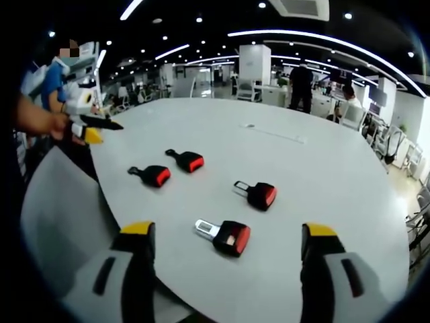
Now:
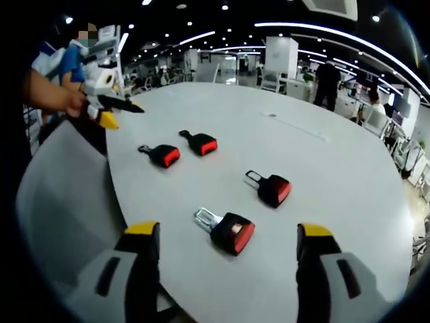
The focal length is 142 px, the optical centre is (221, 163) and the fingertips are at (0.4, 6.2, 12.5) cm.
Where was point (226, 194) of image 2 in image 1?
[218, 205]
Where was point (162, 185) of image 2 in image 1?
[157, 203]
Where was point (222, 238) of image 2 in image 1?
[224, 243]
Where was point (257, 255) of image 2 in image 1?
[256, 255]
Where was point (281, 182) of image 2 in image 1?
[267, 187]
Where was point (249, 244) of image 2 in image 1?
[247, 246]
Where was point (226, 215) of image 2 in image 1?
[223, 223]
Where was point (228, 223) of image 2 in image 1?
[226, 230]
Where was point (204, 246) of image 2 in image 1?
[207, 253]
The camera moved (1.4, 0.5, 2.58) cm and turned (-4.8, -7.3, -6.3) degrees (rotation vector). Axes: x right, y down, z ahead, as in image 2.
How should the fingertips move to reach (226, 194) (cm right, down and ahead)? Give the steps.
Same point in image 1: (218, 205)
Lens distortion: small
Without the rotation = (218, 205) rotated by (4.8, 7.3, 6.3) degrees = (232, 193)
Shift in x = 232 - 226 = 6 px, too small to triangulate
Depth: about 25.3 cm
Right of the camera = (x - centre x) * depth / focal length = (226 - 221) * 25.3 / 142 = 0.9 cm
Down from the camera = (y - centre y) * depth / focal length = (194 - 163) * 25.3 / 142 = 5.5 cm
Offset = (right, down, depth) - fingertips = (0.9, 5.5, 25.3) - (0.4, 6.2, 12.5) = (0.5, -0.7, 12.8) cm
If I closed now, would that point be between the fingertips? no
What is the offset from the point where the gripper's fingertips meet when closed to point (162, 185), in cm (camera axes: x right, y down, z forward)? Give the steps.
Same point in image 1: (157, 203)
Lens distortion: too large to triangulate
Depth: about 26.9 cm
Right of the camera: about -12.0 cm
Down from the camera: about 4.4 cm
Offset = (right, down, depth) - fingertips = (-12.0, 4.4, 26.9) - (0.4, 6.2, 12.5) = (-12.4, -1.8, 14.4) cm
If I closed now, would that point be between the fingertips? no
